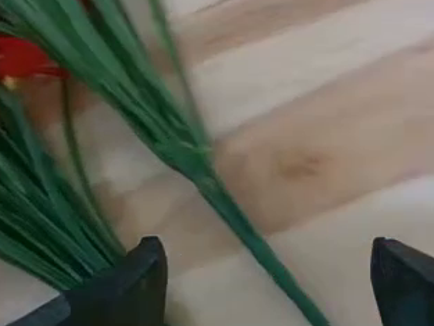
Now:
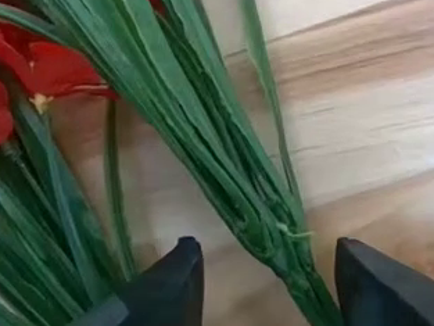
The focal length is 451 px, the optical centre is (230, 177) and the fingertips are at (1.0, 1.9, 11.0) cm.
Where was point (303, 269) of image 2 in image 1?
[208, 174]
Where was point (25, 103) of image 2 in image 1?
[3, 86]
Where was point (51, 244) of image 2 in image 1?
[33, 187]
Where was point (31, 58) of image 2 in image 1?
out of view
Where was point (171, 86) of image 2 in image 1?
[100, 58]
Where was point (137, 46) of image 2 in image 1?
[74, 33]
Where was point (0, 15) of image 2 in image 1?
out of view
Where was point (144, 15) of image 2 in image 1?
[76, 12]
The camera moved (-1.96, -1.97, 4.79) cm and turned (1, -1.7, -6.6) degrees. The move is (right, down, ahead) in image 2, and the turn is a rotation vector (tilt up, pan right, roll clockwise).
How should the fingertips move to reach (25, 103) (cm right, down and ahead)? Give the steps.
In image 1: (3, 86)
Lens distortion: small
Without the rotation = (3, 86) rotated by (-1, 1.7, 6.6) degrees = (32, 71)
Disparity in y = 71 − 103 = -32 px
Pixels from centre = 71 − 177 = -106 px
Depth = (focal length × move down − pixels from centre × move ahead) ÷ disparity = (451 × (-1.97) − (-106) × 4.79) ÷ (-32) = (-888.47 − (-507.74)) ÷ (-32) = -380.73 ÷ (-32) = 11.9 cm
Right of the camera = (x − centre x) × depth ÷ focal length = (25 − 230) × 11.9 ÷ 451 = -5.4 cm
Down from the camera = (y − centre y) × depth ÷ focal length = (103 − 177) × 11.9 ÷ 451 = -2.0 cm
From the fingertips = (right, down, depth) − fingertips = (-5.4, -2.0, 11.9) − (1.0, 1.9, 11.0) = (-6.4, -3.9, 0.9) cm
Between the fingers? no
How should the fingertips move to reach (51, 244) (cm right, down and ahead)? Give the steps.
In image 1: (33, 187)
Lens distortion: small
Without the rotation = (33, 187) rotated by (-1, 1.7, 6.6) degrees = (48, 173)
Disparity in y = 173 − 244 = -71 px
Pixels from centre = 173 − 177 = -4 px
Depth = (focal length × move down − pixels from centre × move ahead) ÷ disparity = (451 × (-1.97) − (-4) × 4.79) ÷ (-71) = (-888.47 − (-19.16)) ÷ (-71) = -869.31 ÷ (-71) = 12.2 cm
Right of the camera = (x − centre x) × depth ÷ focal length = (51 − 230) × 12.2 ÷ 451 = -4.8 cm
Down from the camera = (y − centre y) × depth ÷ focal length = (244 − 177) × 12.2 ÷ 451 = 1.8 cm
From the fingertips = (right, down, depth) − fingertips = (-4.8, 1.8, 12.2) − (1.0, 1.9, 11.0) = (-5.8, -0.1, 1.2) cm
Between the fingers? no
